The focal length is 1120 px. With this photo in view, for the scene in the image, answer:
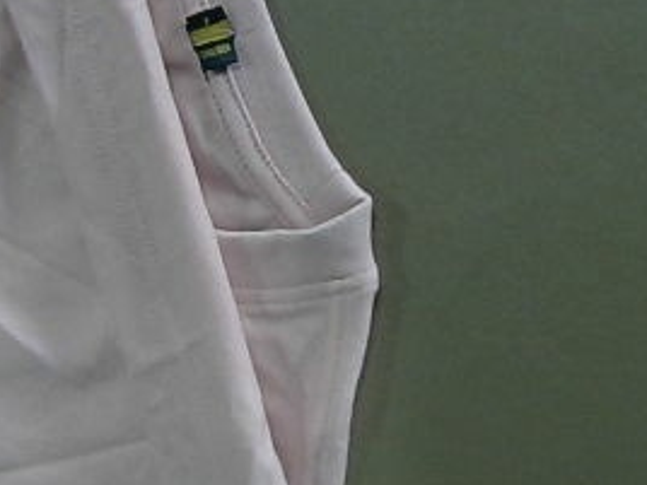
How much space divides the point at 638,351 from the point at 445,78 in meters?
0.089

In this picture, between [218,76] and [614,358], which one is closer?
[614,358]

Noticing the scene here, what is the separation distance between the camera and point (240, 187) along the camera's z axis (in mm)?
316

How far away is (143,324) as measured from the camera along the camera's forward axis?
32.5cm

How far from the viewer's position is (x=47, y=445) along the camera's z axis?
1.109 ft

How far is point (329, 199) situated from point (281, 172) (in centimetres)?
1.6

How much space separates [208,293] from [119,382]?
0.039 m

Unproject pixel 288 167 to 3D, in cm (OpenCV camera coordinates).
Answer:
(-1.0, -2.1, 31.2)

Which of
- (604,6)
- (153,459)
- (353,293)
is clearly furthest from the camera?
(153,459)

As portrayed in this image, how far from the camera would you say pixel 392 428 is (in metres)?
0.309

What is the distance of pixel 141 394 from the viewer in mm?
328

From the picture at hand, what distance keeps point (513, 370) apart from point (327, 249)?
60 millimetres

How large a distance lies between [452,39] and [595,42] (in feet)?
0.125

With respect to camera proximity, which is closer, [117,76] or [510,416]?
[510,416]

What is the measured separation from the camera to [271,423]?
0.319 metres

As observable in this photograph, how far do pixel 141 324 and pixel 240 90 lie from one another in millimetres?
73

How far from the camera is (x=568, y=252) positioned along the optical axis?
29.2 centimetres

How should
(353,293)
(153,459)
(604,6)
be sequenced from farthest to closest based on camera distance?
(153,459) > (353,293) > (604,6)

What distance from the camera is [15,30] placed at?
0.329 m

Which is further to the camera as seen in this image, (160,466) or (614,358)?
(160,466)

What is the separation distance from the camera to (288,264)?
31.3cm

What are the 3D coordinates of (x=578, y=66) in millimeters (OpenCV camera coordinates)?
(67, -46, 288)

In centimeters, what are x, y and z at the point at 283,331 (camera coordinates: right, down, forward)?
(-1.1, 2.5, 31.6)
